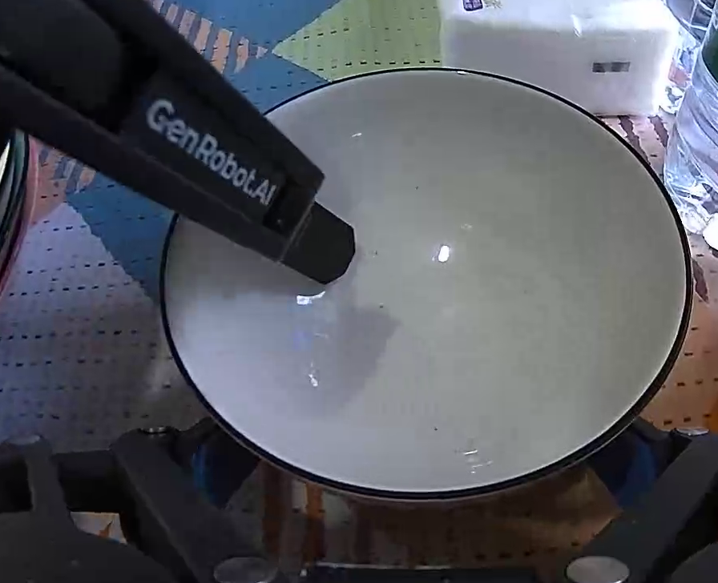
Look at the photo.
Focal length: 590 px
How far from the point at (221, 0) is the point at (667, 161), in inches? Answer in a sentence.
In the real scene, the point at (667, 161) and the point at (221, 0) are separated by 10.1 in, point to point.
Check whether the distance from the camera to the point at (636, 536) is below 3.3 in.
yes
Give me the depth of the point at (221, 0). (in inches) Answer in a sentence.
Judging by eye, the point at (221, 0) is 12.3 in from the camera.
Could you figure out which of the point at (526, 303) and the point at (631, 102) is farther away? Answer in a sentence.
From the camera's viewpoint, the farther of the point at (526, 303) and the point at (631, 102) is the point at (631, 102).
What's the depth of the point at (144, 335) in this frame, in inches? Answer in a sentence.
The point at (144, 335) appears at a camera distance of 7.5 in.
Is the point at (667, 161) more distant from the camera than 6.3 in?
yes
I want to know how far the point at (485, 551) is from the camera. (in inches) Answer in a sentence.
The point at (485, 551) has a depth from the camera of 5.6 in.
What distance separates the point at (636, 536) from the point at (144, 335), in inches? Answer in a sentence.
A string stretched from the point at (636, 536) to the point at (144, 335) would measure 6.6 in.
